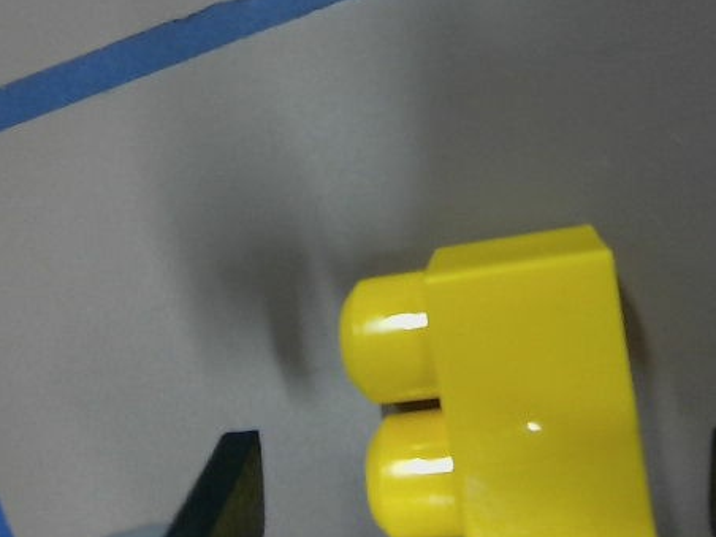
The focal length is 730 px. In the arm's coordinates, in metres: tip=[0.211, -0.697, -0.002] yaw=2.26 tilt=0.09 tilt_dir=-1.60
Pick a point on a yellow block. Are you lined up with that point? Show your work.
Yellow block: pixel (533, 399)
Going straight down, the gripper lands at: (490, 437)
Gap right in the picture ≈ 0.008 m
Gap up in the picture ≈ 0.018 m
Picture right, in the arm's axes = (cos(yaw), sin(yaw)) = (cos(2.26), sin(2.26)) = (-0.636, 0.772)
Picture up, in the arm's axes = (-sin(yaw), cos(yaw)) = (-0.772, -0.636)
Move = gap right × picture right + gap up × picture up = 0.008 × (-0.636, 0.772) + 0.018 × (-0.772, -0.636) = (-0.019, -0.005) m
Target = tip + move = (0.211, -0.697) + (-0.019, -0.005) = (0.192, -0.702) m
Distance to move = √((-0.019)² + (-0.005)²) = 0.01965 m
Lined up (within 0.02 m)? 0.01965 < 0.02, so yes
